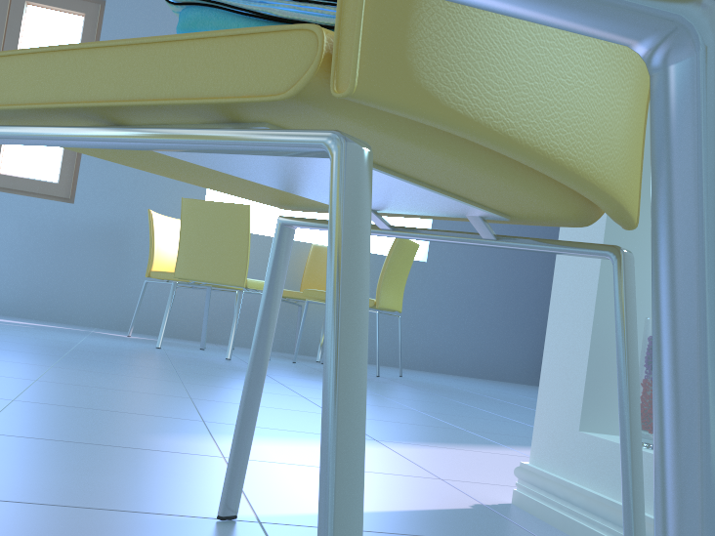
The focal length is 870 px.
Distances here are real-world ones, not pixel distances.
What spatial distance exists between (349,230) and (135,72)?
0.19 metres

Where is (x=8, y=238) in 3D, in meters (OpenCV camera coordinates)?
(-2.04, -0.17, 5.05)

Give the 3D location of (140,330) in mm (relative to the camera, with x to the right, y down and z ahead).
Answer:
(-1314, 378, 5222)

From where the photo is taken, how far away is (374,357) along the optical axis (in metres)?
5.58

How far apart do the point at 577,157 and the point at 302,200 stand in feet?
1.13

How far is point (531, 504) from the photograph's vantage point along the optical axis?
120 centimetres

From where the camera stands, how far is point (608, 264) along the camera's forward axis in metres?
1.16

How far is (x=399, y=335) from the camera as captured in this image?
4.52 metres

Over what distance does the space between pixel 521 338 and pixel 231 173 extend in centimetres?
531

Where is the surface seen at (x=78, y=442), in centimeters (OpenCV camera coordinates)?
(-41, 25, 126)

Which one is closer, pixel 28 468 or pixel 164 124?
pixel 164 124

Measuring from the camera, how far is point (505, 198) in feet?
2.06

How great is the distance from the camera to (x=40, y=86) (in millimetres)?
562

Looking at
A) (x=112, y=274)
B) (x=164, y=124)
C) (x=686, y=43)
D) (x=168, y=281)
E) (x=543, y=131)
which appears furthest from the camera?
(x=112, y=274)

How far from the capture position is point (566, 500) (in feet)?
3.66

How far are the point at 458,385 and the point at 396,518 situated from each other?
11.5ft

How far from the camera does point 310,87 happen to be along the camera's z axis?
43 cm

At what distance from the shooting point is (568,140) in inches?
21.1

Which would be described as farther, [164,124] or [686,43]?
[164,124]

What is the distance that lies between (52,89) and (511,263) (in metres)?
5.43

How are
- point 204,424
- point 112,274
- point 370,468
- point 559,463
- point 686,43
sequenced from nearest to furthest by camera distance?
point 686,43
point 559,463
point 370,468
point 204,424
point 112,274

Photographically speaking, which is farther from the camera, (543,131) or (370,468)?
(370,468)

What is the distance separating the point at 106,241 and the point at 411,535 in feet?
14.8
